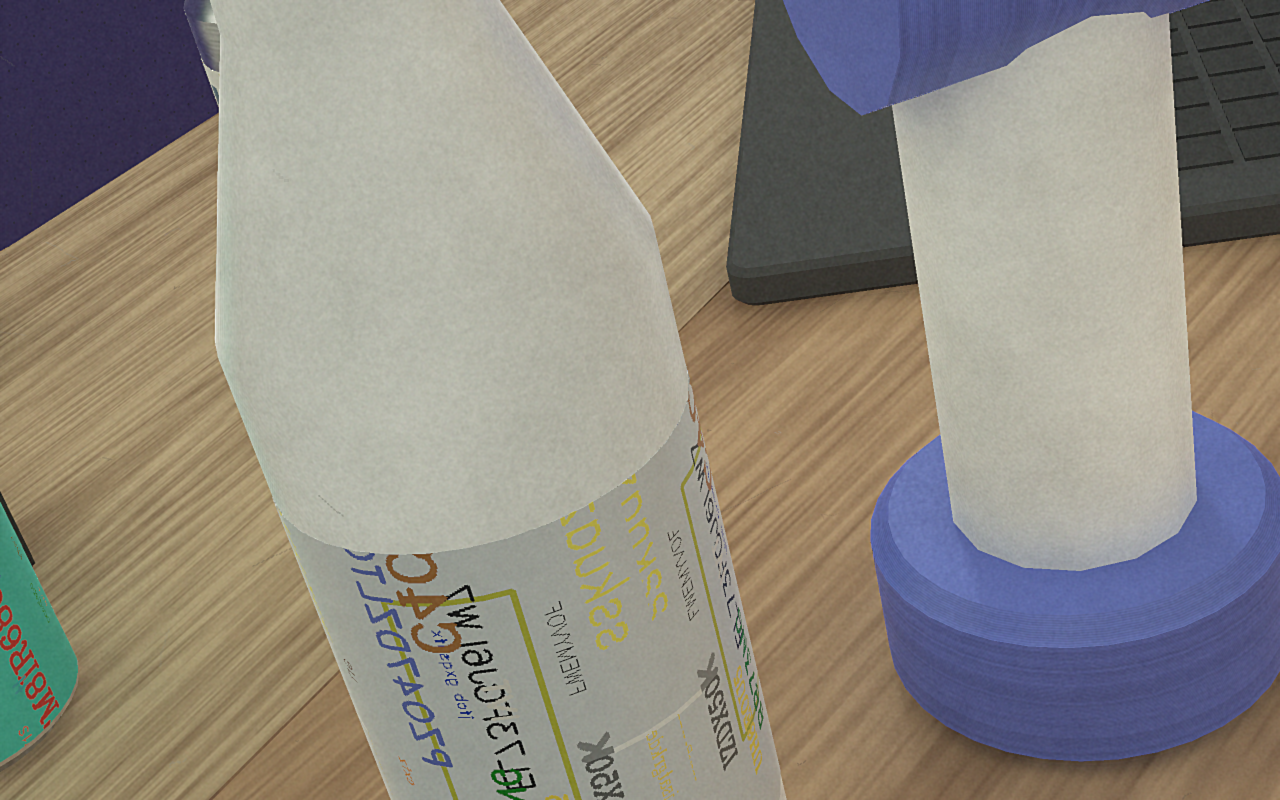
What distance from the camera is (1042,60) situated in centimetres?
26.9

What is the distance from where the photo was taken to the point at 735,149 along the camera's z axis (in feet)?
1.913

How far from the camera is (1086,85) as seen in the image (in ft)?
0.891

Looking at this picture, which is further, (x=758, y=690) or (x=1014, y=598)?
(x=1014, y=598)

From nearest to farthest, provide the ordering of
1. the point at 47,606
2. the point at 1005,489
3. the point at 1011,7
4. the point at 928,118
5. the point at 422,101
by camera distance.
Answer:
the point at 422,101
the point at 1011,7
the point at 928,118
the point at 1005,489
the point at 47,606

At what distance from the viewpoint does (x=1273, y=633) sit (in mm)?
325

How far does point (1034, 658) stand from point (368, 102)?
16.7 cm

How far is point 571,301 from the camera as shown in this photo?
21.7cm

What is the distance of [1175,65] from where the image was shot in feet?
1.764

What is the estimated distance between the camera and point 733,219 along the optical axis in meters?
0.518

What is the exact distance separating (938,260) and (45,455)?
0.305 metres

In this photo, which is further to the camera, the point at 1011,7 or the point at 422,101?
the point at 1011,7

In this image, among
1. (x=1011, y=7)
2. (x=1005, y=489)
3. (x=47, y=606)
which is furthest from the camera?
(x=47, y=606)

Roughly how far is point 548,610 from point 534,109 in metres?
0.064

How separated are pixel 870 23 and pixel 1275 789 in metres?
0.154

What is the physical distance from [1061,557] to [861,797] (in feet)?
0.192

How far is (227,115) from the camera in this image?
0.216 m

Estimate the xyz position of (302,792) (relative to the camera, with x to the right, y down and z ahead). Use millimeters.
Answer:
(-69, 80, 367)

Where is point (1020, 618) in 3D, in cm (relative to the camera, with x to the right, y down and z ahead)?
(6.7, 3.8, 31.4)

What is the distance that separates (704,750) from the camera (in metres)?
0.256

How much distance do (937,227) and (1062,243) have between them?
0.021 m

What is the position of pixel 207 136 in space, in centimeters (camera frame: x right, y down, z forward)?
(-16.8, -10.2, 69.6)

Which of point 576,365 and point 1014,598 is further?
point 1014,598
